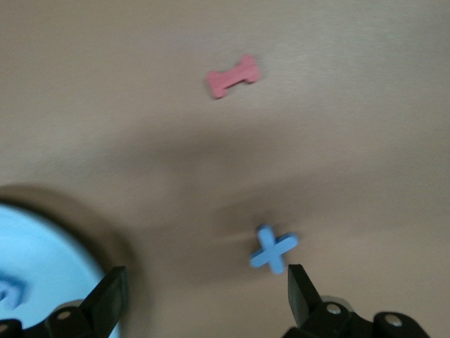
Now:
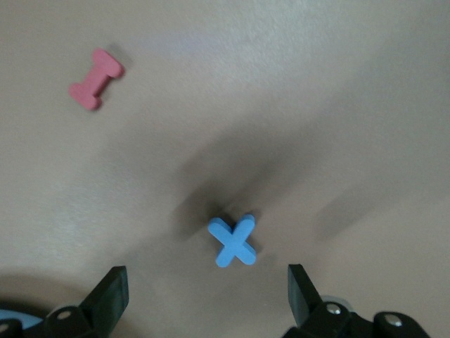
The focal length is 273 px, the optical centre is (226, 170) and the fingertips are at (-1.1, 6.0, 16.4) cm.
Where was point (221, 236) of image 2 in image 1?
[265, 242]
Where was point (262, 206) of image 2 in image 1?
[308, 232]
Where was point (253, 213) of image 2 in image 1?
[299, 234]
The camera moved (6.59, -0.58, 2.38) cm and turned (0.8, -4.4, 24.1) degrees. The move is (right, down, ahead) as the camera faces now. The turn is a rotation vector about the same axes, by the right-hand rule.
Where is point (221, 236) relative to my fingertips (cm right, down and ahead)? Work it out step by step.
Match in image 1: (265, 242)
Lens distortion: small
Without the rotation = (265, 242) rotated by (-0.8, 4.4, -24.1) degrees = (314, 220)
Parallax in x = 314 - 221 = 93 px
Pixels from centre = 314 - 226 = 88 px
Depth = (focal length * move right - pixels from centre * move ahead) / parallax = (273 * 6.59 - 88 * 2.38) / 93 = (1799.07 - 209.44) / 93 = 1589.63 / 93 = 17.1 cm
Right of the camera = (x - centre x) * depth / focal length = (221 - 226) * 17.1 / 273 = -0.3 cm
Down from the camera = (y - centre y) * depth / focal length = (236 - 170) * 17.1 / 273 = 4.1 cm
From the fingertips = (right, down, depth) - fingertips = (-0.3, 4.1, 17.1) - (-1.1, 6.0, 16.4) = (0.8, -1.9, 0.7) cm
Between the fingers? maybe
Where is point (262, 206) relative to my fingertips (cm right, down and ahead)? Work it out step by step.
Match in image 1: (308, 232)
Lens distortion: small
Without the rotation = (308, 232) rotated by (-0.8, 4.4, -24.1) degrees = (351, 193)
Parallax in x = 351 - 262 = 89 px
Pixels from centre = 351 - 226 = 125 px
Depth = (focal length * move right - pixels from centre * move ahead) / parallax = (273 * 6.59 - 125 * 2.38) / 89 = (1799.07 - 297.5) / 89 = 1501.57 / 89 = 16.9 cm
Right of the camera = (x - centre x) * depth / focal length = (262 - 226) * 16.9 / 273 = 2.2 cm
Down from the camera = (y - centre y) * depth / focal length = (206 - 170) * 16.9 / 273 = 2.2 cm
From the fingertips = (right, down, depth) - fingertips = (2.2, 2.2, 16.9) - (-1.1, 6.0, 16.4) = (3.3, -3.8, 0.5) cm
Between the fingers? no
